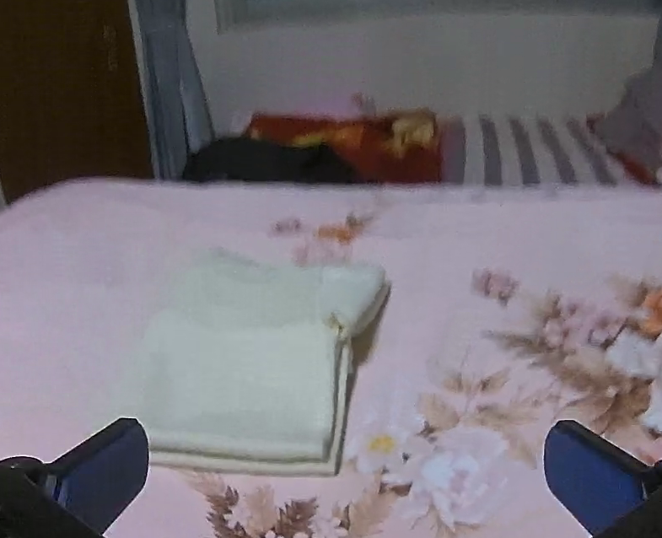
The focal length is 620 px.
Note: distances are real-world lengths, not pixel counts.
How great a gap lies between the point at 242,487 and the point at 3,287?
455 mm

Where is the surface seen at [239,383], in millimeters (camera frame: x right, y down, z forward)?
(-71, 88, 478)

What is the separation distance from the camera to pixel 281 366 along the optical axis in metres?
0.486

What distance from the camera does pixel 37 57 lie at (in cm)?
233.6

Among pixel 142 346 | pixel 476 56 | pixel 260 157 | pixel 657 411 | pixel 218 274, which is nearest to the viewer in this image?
pixel 657 411

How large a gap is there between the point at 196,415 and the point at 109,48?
7.224 feet

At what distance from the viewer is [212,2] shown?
2178mm

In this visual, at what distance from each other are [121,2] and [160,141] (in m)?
0.585

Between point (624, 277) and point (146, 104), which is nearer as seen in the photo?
point (624, 277)

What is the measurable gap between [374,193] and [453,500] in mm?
531

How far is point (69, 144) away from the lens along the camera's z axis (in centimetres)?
248.1

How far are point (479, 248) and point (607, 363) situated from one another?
235mm

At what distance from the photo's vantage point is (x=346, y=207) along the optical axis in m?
0.815

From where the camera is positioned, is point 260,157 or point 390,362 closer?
point 390,362

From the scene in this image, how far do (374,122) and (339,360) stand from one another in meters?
1.432

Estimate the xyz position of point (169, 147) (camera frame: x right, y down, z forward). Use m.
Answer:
(-0.599, -0.449, 2.261)

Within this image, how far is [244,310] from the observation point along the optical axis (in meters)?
0.544

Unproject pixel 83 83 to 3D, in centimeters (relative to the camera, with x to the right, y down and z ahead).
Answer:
(-100.8, -75.7, 234.9)

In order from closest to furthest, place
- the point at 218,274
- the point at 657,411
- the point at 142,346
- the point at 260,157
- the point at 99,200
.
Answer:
the point at 657,411
the point at 142,346
the point at 218,274
the point at 99,200
the point at 260,157

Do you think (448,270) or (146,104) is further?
(146,104)

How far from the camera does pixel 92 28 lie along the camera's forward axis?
2241 mm

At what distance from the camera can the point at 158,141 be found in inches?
88.90

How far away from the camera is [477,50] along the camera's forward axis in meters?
2.099
